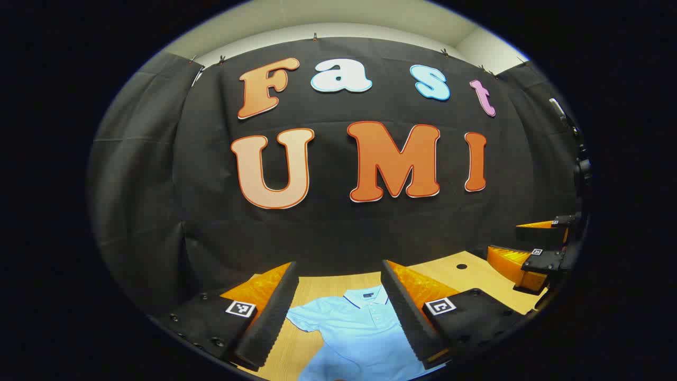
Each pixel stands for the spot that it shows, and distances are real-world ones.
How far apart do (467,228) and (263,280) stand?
87.5 centimetres

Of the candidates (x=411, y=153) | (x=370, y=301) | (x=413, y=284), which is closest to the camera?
(x=413, y=284)

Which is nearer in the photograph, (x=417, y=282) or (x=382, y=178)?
(x=417, y=282)

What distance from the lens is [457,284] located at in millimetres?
442

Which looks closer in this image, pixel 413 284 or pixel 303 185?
pixel 413 284

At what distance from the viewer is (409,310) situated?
7.0cm

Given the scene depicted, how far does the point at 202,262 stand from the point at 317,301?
0.56 metres

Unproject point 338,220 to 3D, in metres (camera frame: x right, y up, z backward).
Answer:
(0.007, -0.109, -0.633)

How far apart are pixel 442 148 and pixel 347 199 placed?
18.09 inches

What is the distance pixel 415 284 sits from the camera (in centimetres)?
9.5

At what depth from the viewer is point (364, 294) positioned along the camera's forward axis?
0.53m

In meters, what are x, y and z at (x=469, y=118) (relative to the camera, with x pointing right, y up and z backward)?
(0.635, 0.415, -0.543)

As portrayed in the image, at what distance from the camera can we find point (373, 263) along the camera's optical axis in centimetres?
67.9

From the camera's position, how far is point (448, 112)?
543 millimetres

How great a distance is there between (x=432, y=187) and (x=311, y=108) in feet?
1.90

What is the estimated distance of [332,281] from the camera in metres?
0.66

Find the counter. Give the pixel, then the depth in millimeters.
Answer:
(465, 275), 480 millimeters

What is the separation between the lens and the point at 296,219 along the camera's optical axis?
631 millimetres

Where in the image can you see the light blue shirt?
[354, 328]
